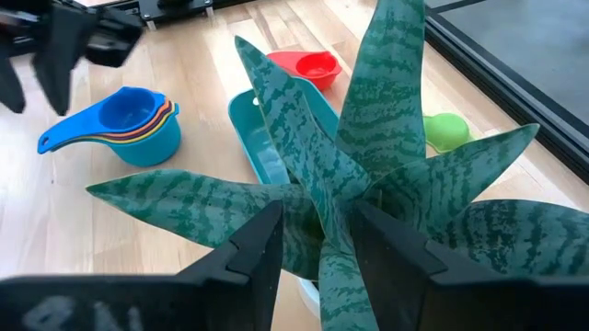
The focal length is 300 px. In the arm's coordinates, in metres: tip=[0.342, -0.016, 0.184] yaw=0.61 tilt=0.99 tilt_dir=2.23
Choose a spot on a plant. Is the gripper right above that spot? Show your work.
Plant: pixel (525, 237)
Going straight down, the gripper lands at: (322, 253)
Offset right in the picture ≈ 0.080 m
Offset up in the picture ≈ -0.004 m
Picture right, in the arm's axes = (cos(yaw), sin(yaw)) = (cos(0.61), sin(0.61)) = (0.820, 0.573)
Picture up, in the arm's axes = (-sin(yaw), cos(yaw)) = (-0.573, 0.820)
Move = offset right × picture right + offset up × picture up = 0.080 × (0.820, 0.573) + (-0.004) × (-0.573, 0.820) = (0.068, 0.043) m
Goal = tip + move = (0.342, -0.016) + (0.068, 0.043) = (0.410, 0.027) m
Length of the move = √(0.068² + 0.043²) = 0.080 m
Lined up (within 0.02 m)? 0.080 ≥ 0.02, so no
